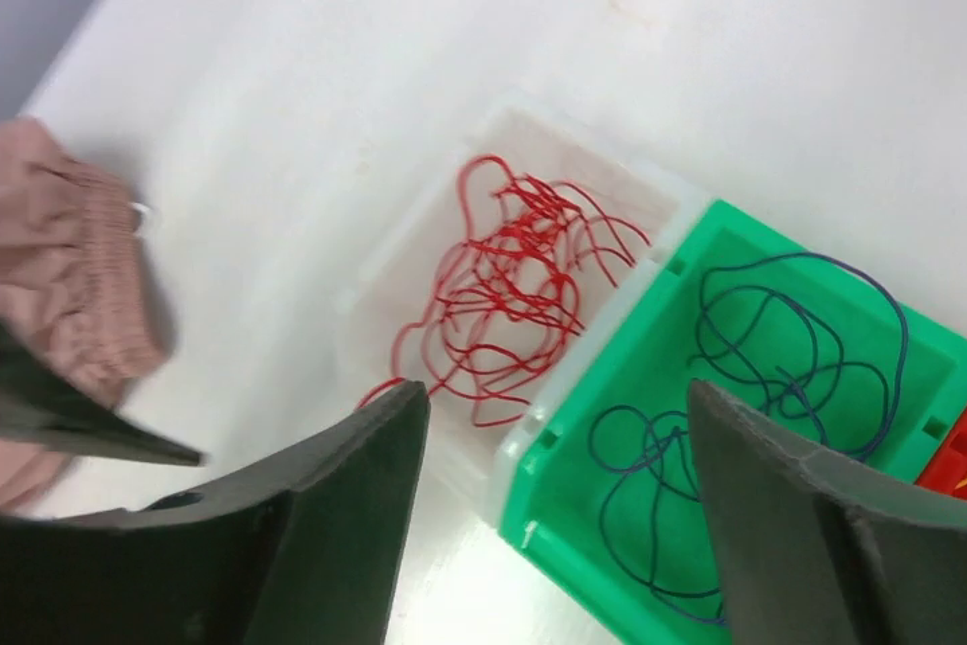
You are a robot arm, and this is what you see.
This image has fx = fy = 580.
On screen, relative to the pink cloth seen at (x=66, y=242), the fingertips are lower.
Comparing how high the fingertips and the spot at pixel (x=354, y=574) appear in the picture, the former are higher.
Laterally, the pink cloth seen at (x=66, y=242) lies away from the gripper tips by 331 mm left.
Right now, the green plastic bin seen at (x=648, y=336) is 102 mm from the gripper tips.
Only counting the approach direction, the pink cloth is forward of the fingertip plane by 206 mm.
